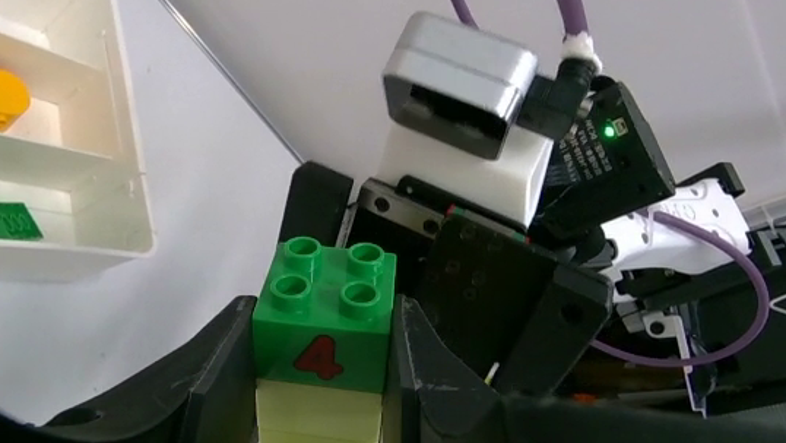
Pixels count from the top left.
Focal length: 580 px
**Jaw opening for the green brick @ (322, 317) (centimetres)? A rough figure will do. Tell me briefly.**
The span of the green brick @ (322, 317) from edge to edge is 3cm.

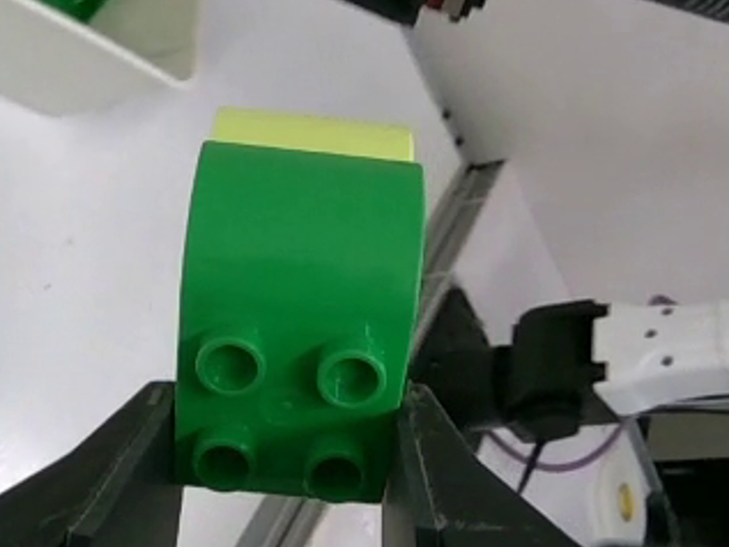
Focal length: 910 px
**Jaw opening for the dark green lego @ (302, 274) (centimetres)? A rough figure will do. Tell me briefly.**
The span of the dark green lego @ (302, 274) from edge to edge is 3cm.

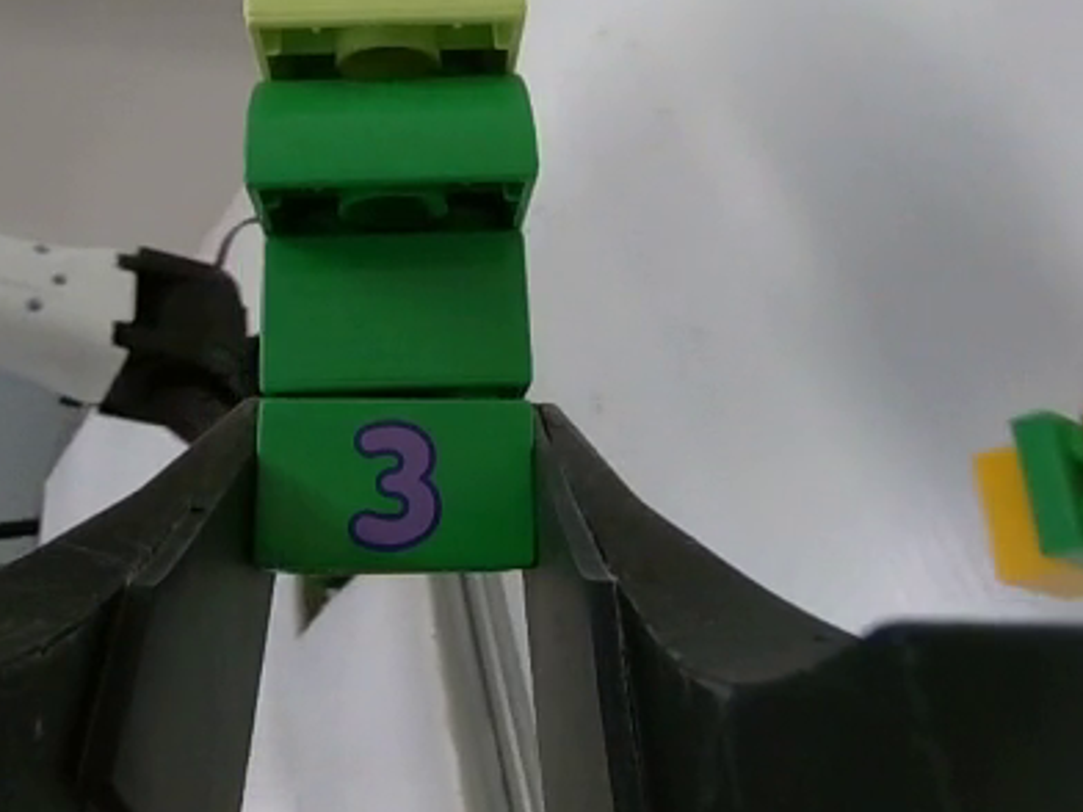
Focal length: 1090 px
**Jaw opening for the dark green brick @ (349, 156) (centimetres)? A rough figure will do. Tell me briefly.**
The span of the dark green brick @ (349, 156) from edge to edge is 2cm.

